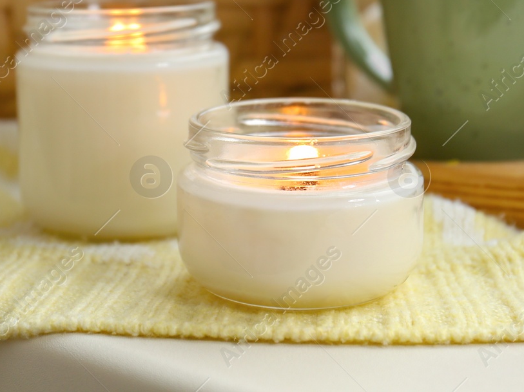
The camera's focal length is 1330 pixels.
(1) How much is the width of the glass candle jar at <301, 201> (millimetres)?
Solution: 71 mm.
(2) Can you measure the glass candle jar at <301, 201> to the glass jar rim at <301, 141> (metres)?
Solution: 0.019 m.
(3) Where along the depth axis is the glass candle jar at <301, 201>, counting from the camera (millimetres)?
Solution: 376 mm.
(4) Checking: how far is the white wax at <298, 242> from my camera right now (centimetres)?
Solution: 37.5 cm.
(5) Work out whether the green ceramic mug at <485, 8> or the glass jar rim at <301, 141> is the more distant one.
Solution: The green ceramic mug.
